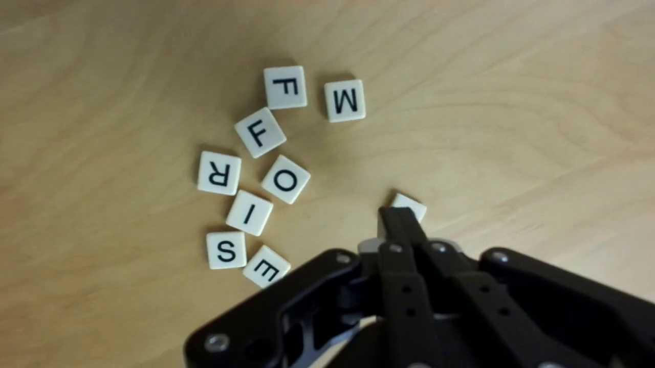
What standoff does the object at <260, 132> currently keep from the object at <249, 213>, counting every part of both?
0.7 inches.

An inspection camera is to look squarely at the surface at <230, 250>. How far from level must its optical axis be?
90 degrees.

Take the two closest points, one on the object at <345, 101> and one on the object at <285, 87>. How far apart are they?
0.4 inches.

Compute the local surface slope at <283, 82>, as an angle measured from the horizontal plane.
2 degrees.

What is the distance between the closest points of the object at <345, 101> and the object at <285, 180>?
1.1 inches.

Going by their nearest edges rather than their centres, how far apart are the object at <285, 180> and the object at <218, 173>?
0.5 inches.

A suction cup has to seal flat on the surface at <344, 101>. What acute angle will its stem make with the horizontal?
89 degrees.

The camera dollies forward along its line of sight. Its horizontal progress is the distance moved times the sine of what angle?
14 degrees.

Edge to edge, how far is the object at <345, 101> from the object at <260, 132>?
0.9 inches.

